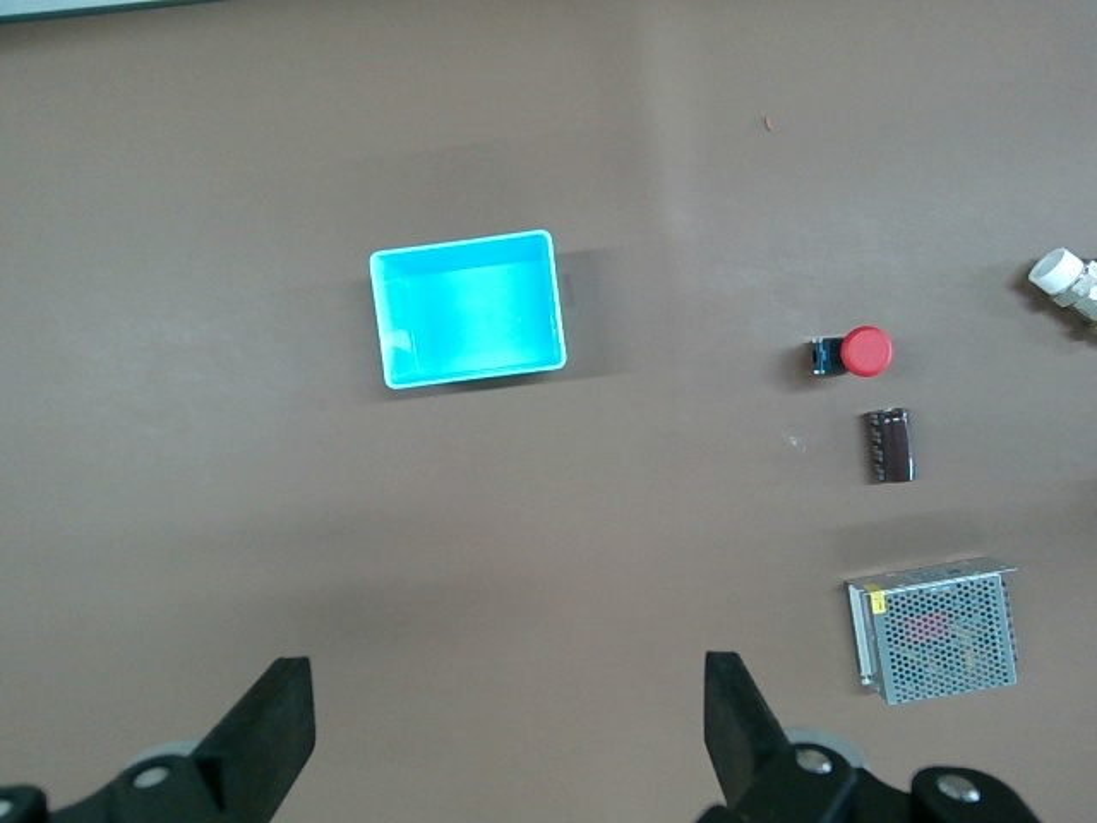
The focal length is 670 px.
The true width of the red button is 3.8 centimeters.
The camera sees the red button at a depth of 49.8 centimeters.
